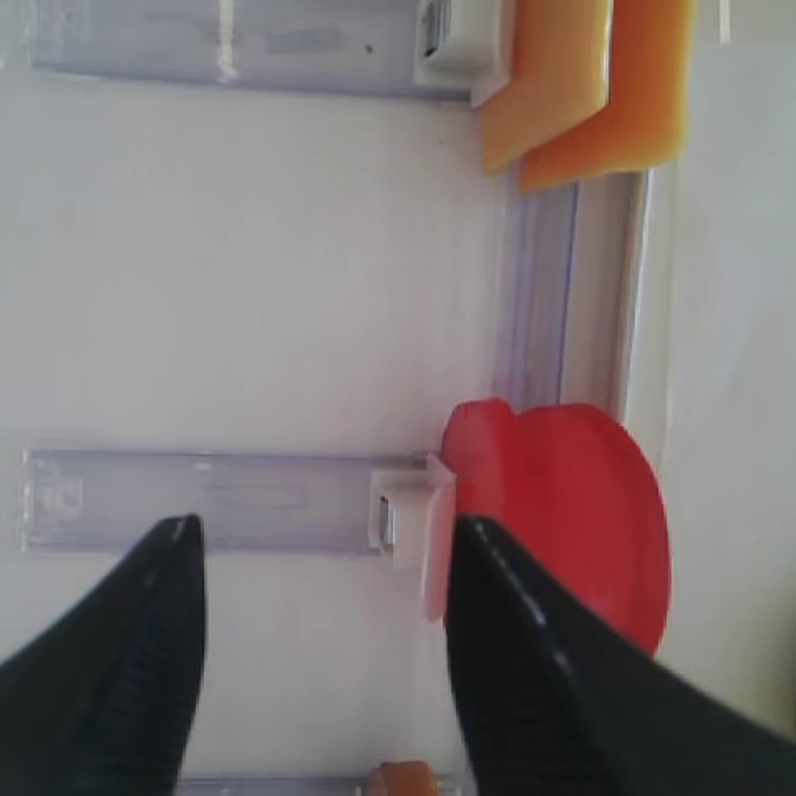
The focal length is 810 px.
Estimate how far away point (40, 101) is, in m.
0.255
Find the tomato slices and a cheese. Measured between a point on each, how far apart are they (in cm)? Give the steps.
Tomato slices: pixel (571, 516), depth ~ 21.2 cm
Cheese: pixel (587, 85), depth ~ 18.1 cm
Gap in the image plane ~ 10.2 cm
Depth gap = 21.2 - 18.1 = 3.1 cm
Distance = sqrt(gap in the image plane**2 + depth gap**2) = sqrt(10.2**2 + 3.1**2) = 10.7 cm
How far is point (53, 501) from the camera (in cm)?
26.7
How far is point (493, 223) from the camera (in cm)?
26.9
